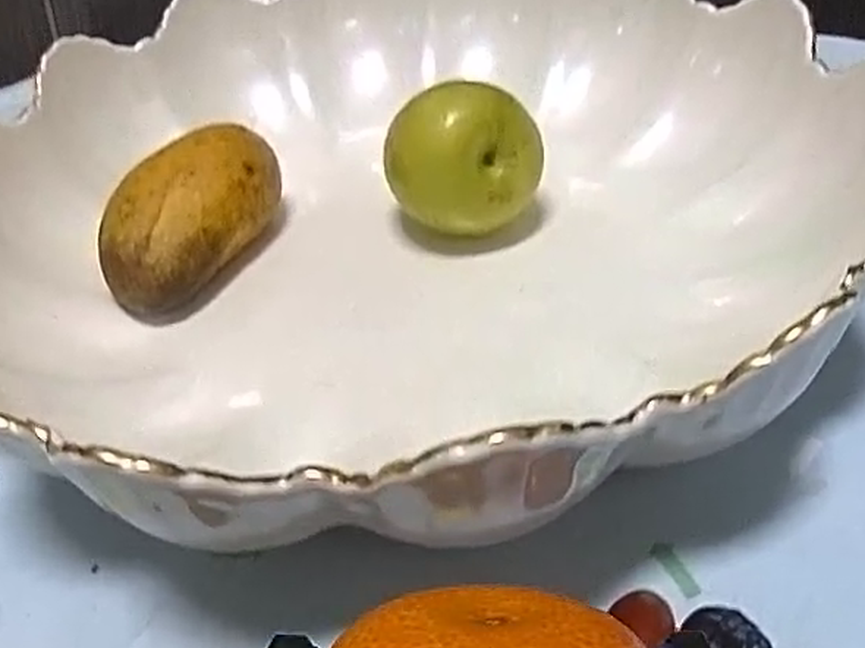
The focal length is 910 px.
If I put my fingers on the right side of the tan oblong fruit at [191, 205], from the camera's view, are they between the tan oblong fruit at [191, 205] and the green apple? yes
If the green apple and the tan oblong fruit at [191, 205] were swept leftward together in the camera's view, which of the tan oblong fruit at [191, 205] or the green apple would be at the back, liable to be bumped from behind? the green apple
